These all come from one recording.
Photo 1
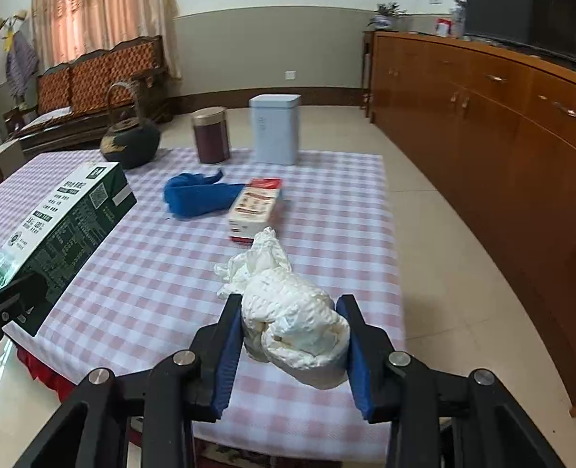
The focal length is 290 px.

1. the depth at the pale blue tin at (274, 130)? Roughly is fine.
The pale blue tin at (274, 130) lies at roughly 49 cm from the camera.
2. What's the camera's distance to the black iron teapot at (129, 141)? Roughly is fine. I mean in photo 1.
The black iron teapot at (129, 141) lies at roughly 51 cm from the camera.
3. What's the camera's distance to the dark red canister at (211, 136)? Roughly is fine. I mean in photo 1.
The dark red canister at (211, 136) appears at a camera distance of 51 cm.
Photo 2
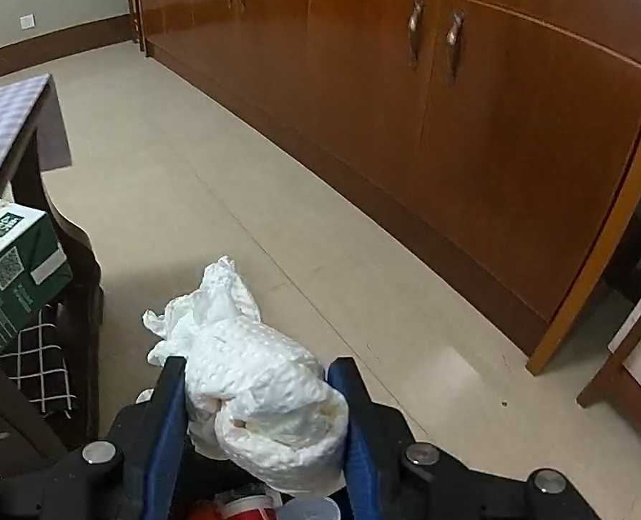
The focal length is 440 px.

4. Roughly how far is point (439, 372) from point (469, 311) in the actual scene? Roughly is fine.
The distance separating point (439, 372) and point (469, 311) is roughly 17 cm.
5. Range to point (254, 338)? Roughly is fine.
Measured from the camera, point (254, 338) is 11 cm away.
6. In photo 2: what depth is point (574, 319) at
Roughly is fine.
The depth of point (574, 319) is 63 cm.
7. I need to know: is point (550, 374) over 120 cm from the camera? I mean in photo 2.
nope
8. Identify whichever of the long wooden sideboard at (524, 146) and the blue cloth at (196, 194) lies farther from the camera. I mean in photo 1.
Depth comparison of the long wooden sideboard at (524, 146) and the blue cloth at (196, 194): the farther is the long wooden sideboard.
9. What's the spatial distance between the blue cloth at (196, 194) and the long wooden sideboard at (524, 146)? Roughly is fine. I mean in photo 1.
The blue cloth at (196, 194) and the long wooden sideboard at (524, 146) sit about 97 cm from each other.
